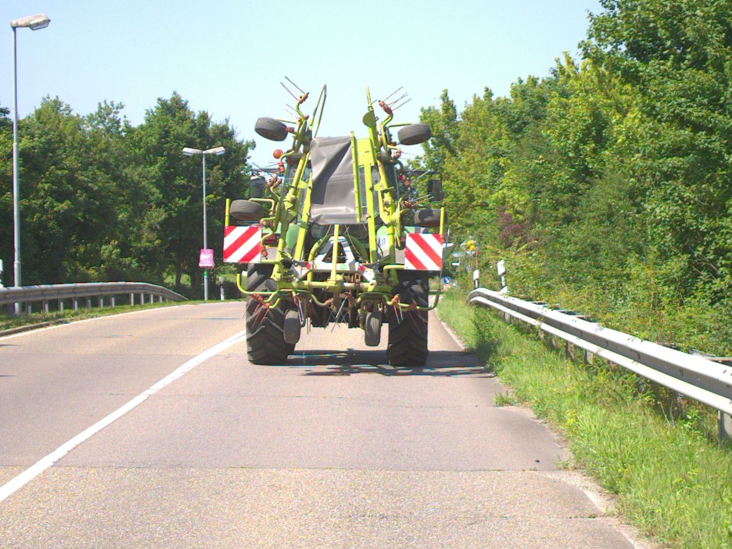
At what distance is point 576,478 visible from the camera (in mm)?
12068

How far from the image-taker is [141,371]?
858 inches

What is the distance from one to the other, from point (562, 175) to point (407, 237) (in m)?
13.9

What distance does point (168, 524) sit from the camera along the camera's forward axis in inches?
388

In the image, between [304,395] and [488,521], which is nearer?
[488,521]

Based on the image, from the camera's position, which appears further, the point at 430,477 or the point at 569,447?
the point at 569,447

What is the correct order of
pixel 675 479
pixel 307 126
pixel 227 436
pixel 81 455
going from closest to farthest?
pixel 675 479 → pixel 81 455 → pixel 227 436 → pixel 307 126

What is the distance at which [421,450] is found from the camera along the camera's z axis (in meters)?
13.7

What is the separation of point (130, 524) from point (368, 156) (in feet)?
35.1

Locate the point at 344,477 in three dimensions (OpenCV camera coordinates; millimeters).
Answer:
(-142, 1345, 11983)

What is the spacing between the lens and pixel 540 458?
13.3 metres

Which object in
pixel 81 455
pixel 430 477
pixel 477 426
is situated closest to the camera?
pixel 430 477

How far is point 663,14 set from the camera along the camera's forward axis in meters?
21.8

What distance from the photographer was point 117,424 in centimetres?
1530

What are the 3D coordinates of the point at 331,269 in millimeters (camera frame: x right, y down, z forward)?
(-392, -58, 20654)

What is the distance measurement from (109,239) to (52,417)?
62290mm

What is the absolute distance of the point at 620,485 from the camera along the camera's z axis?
1098cm

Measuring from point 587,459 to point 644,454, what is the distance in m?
0.64

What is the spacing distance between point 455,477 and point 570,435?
272 centimetres

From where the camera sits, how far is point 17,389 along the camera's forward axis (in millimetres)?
19002

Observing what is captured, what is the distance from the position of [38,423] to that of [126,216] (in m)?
62.3

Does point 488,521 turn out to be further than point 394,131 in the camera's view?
No

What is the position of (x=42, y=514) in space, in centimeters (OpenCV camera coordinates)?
(-183, 135, 1016)
